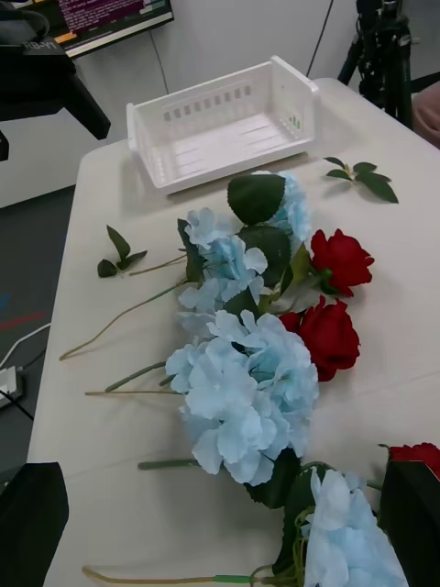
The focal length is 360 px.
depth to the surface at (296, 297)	0.49 m
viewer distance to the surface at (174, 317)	0.52 m
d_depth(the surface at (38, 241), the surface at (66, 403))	1.85 m
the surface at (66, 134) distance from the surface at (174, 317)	2.33 m
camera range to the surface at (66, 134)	2.36 m
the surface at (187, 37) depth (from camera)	2.02 m
